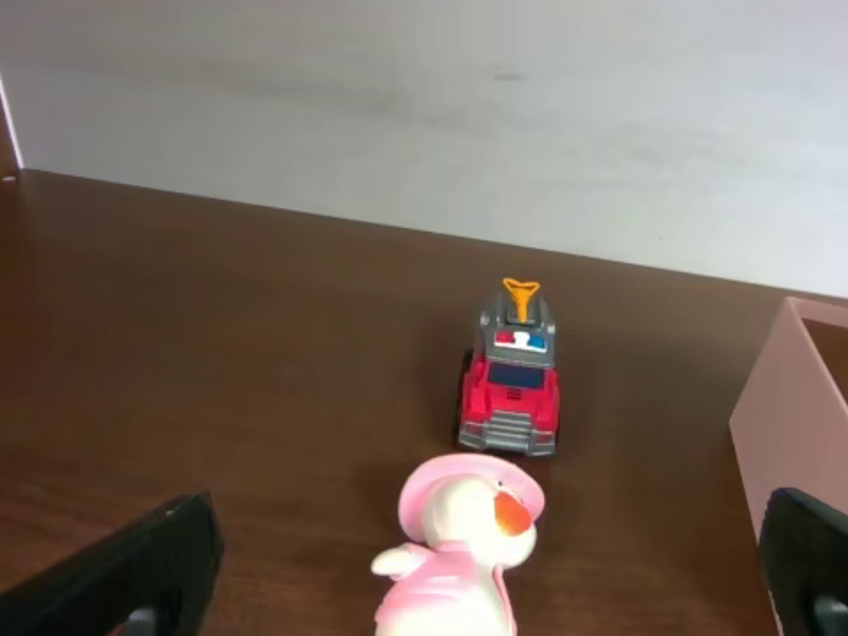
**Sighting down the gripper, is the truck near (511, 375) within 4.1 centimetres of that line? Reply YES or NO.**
NO.

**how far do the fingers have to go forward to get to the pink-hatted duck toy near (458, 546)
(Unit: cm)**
10 centimetres.

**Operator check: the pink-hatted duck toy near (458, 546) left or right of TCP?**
Left.

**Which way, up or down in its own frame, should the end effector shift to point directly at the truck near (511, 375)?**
Down.

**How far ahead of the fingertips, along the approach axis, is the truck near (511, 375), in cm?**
20 centimetres.

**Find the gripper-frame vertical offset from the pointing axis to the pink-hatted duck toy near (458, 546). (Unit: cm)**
11 centimetres down.

